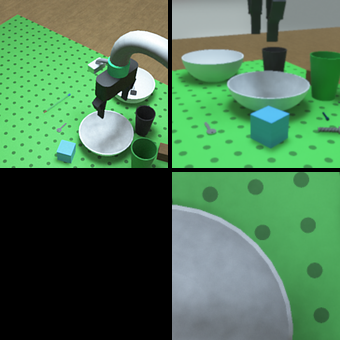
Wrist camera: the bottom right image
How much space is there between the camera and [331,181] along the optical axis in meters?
0.295

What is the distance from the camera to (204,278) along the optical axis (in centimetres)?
27.3

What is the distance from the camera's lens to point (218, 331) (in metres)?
0.279

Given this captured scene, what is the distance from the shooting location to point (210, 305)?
10.90 inches
